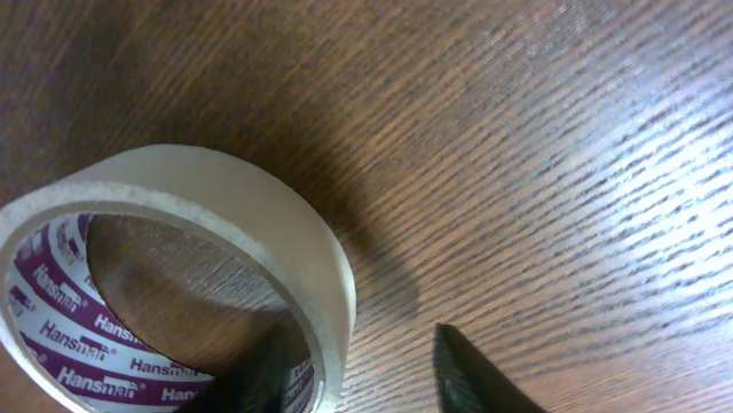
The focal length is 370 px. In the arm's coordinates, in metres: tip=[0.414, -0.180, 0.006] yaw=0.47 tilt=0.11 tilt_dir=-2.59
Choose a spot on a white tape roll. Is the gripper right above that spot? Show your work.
White tape roll: pixel (187, 187)
Spot straight below the gripper: (366, 317)
Error right in the image ≈ -0.034 m
Error up in the image ≈ 0.043 m
Image right, in the arm's axes = (cos(yaw), sin(yaw)) = (cos(0.47), sin(0.47)) = (0.892, 0.453)
Image up, in the arm's axes = (-sin(yaw), cos(yaw)) = (-0.453, 0.892)
Move = error right × image right + error up × image up = -0.034 × (0.892, 0.453) + 0.043 × (-0.453, 0.892) = (-0.050, 0.023) m
New position = tip + move = (0.414, -0.180) + (-0.050, 0.023) = (0.364, -0.157) m
Distance to move = √((-0.050)² + 0.023²) = 0.055 m
Lined up (within 0.02 m)? 0.055 ≥ 0.02, so no
